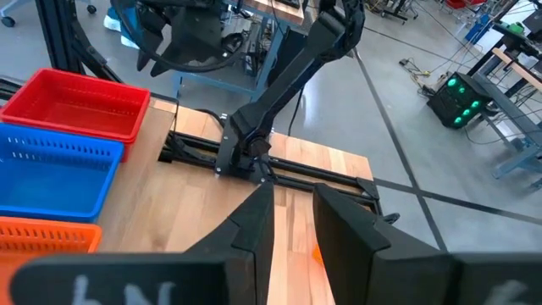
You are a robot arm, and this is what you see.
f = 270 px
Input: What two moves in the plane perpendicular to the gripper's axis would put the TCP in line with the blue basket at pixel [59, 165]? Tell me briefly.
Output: Move 295mm to the left and 90mm down.
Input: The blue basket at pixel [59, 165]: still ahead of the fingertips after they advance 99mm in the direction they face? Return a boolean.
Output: true
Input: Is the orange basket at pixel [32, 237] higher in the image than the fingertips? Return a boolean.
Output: False.
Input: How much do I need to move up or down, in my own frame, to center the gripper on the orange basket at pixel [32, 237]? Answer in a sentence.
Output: Viewed through the wrist-mounted camera, the orange basket at pixel [32, 237] is displaced vertically from the gripper's boresight by 122mm down.
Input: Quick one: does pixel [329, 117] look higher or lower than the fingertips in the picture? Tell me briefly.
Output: In the picture, pixel [329, 117] appears higher than the fingertips.
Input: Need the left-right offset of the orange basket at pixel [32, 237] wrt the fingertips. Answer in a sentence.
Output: Seen from the wrist camera, the orange basket at pixel [32, 237] is offset from the fingertips by 252mm to the left.
